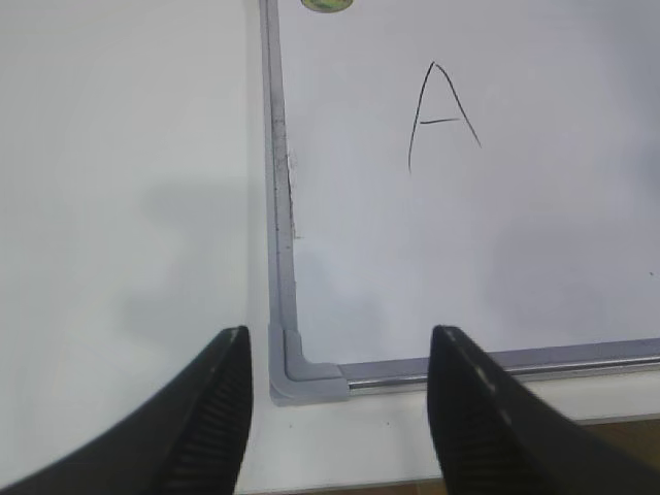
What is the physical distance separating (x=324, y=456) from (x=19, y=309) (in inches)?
8.76

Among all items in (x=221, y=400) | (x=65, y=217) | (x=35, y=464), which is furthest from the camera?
(x=65, y=217)

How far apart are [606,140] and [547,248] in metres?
0.12

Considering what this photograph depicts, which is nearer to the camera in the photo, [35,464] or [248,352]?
[248,352]

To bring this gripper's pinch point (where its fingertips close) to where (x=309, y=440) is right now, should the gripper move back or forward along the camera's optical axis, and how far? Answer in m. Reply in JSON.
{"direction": "forward", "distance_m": 0.176}

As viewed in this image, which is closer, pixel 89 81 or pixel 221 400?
pixel 221 400

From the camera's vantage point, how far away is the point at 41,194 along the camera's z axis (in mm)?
393

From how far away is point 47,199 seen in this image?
0.39 m

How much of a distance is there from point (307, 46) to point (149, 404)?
447 mm

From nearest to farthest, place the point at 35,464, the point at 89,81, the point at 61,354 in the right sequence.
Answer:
the point at 35,464
the point at 61,354
the point at 89,81

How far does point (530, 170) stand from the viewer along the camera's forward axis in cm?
39.8

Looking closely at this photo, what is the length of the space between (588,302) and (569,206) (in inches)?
3.08

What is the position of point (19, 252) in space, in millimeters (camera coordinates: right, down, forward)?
(-221, 15, 365)

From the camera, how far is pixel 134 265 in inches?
14.12

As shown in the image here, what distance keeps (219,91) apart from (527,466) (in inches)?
17.17

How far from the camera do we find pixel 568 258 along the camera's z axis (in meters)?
0.35

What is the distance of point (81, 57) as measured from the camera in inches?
18.97

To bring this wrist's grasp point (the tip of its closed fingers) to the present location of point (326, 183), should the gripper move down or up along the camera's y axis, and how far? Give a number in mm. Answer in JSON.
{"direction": "up", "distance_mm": 72}

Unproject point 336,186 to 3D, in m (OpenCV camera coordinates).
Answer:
(0.005, -0.034, 0.390)

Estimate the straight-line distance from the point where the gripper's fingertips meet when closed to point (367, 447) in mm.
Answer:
197

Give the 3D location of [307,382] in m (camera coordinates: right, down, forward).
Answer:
(-0.013, 0.091, 0.304)

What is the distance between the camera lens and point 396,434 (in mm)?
298

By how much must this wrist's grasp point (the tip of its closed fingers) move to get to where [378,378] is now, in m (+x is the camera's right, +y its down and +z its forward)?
(0.027, 0.054, 0.188)

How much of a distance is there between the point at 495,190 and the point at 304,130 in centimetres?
16.0

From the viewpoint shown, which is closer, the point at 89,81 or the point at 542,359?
the point at 542,359

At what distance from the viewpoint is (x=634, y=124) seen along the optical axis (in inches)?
16.76

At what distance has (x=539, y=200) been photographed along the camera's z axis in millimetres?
382
